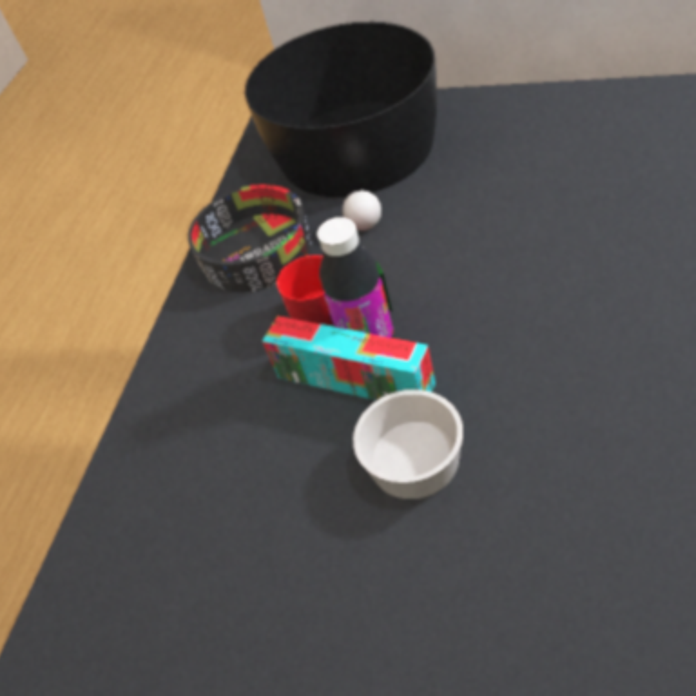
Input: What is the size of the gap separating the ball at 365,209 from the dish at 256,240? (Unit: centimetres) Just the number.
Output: 3.9
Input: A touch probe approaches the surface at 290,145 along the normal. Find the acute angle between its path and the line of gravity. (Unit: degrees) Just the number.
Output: 85
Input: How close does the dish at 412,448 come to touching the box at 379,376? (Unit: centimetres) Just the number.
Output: 0.5
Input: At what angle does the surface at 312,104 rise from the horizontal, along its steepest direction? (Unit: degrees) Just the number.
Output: 77
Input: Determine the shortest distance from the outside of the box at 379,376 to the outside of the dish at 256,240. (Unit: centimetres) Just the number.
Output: 9.7
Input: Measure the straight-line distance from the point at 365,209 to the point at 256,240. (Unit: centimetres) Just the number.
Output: 12.7
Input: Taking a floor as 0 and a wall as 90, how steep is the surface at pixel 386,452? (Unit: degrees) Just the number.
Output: 1
